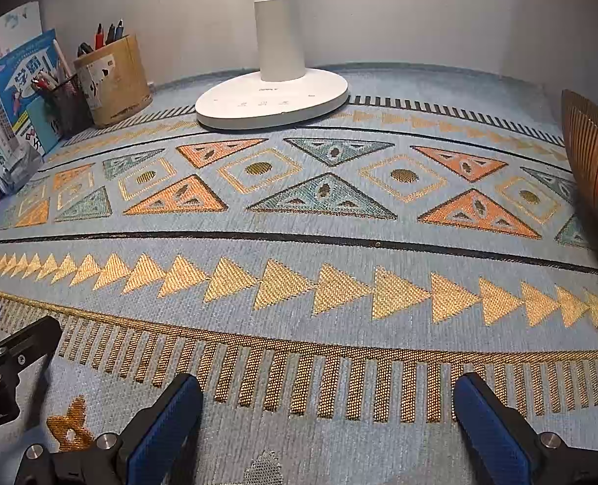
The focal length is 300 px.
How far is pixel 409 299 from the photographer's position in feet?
0.430

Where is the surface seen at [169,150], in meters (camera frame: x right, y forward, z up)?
(-0.120, 0.256, 0.089)

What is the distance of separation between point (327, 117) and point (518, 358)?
24.4 cm

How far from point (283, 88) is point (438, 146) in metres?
0.166

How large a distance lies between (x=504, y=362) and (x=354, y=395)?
7.0 centimetres

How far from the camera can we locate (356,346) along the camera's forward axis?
0.387ft

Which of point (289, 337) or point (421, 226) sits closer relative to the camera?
point (289, 337)

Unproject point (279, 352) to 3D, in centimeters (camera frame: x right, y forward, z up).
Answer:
(-0.8, 12.0, -4.6)

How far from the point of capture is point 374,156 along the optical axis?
0.703 ft

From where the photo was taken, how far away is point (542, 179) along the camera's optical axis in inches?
7.69

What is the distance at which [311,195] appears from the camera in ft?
0.612

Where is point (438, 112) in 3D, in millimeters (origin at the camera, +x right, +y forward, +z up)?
(142, 274, 143)

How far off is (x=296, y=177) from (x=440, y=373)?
5.85 inches

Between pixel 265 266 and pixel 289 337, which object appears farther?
pixel 265 266

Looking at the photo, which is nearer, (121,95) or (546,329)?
(546,329)

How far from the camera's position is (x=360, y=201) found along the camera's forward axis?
180mm

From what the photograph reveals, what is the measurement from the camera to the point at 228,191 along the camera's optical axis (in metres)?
0.199

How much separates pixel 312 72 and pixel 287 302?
297mm

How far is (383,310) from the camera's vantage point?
12.9 cm

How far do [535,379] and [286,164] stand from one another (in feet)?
0.661

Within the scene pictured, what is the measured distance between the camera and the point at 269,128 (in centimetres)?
25.7

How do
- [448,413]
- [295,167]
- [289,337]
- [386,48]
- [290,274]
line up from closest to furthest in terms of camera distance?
[448,413]
[289,337]
[290,274]
[295,167]
[386,48]

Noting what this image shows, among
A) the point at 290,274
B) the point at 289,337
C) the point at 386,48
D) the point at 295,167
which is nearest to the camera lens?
the point at 289,337
